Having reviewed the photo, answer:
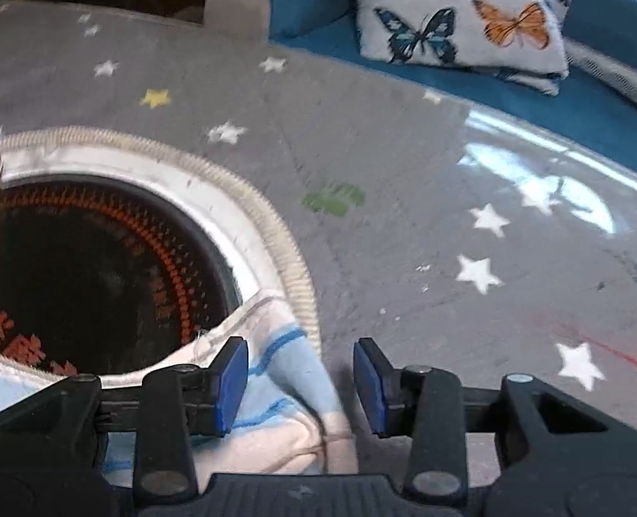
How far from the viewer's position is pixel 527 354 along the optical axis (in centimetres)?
18.8

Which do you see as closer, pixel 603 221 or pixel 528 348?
pixel 528 348

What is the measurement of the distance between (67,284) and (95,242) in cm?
2.7

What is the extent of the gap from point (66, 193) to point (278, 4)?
0.950 metres

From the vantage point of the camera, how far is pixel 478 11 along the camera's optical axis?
3.473 ft

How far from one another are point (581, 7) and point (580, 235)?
4.526 feet

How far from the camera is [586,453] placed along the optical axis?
5.9 cm

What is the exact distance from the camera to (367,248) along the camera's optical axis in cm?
22.2

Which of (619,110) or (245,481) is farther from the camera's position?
(619,110)

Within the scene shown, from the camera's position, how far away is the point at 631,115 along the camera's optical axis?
116.3 centimetres

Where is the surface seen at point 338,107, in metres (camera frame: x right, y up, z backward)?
(0.014, 0.104, -0.309)

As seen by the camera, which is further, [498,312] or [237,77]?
[237,77]

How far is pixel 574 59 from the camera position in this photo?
124.5 centimetres

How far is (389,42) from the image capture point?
109.9 cm

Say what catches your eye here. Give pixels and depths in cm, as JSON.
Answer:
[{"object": "bare grey star-patterned table cover", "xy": [424, 191], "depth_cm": 25.5}, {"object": "blue sofa", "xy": [611, 53], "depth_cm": 118.9}, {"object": "butterfly cushion", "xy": [456, 4], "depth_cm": 106.6}]

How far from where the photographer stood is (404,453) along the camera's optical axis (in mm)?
150

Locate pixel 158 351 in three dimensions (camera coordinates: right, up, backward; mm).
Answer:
(-63, -38, -175)

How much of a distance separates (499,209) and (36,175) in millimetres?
272
